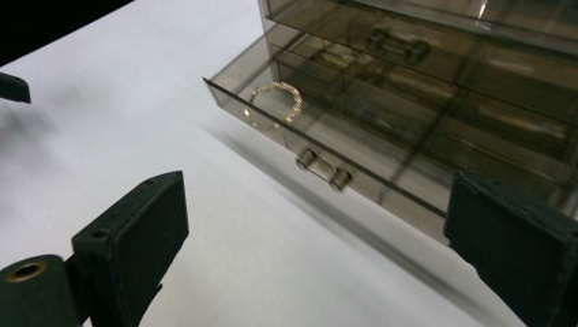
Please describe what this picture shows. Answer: Between the dark jaws of a gripper, a smoky transparent set of drawers stands on a white surface, with one drawer pulled open to reveal a beaded, ring-shaped piece of jewelry.
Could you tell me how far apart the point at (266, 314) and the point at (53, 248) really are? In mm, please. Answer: About 172mm
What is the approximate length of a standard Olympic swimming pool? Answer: A standard Olympic swimming pool is 50 meters long.
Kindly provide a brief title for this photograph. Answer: Jewelry in an Open Drawer
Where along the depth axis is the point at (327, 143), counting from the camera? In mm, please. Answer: About 248mm
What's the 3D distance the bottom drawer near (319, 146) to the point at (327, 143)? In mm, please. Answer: About 79mm
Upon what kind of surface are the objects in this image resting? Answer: A plain white surface
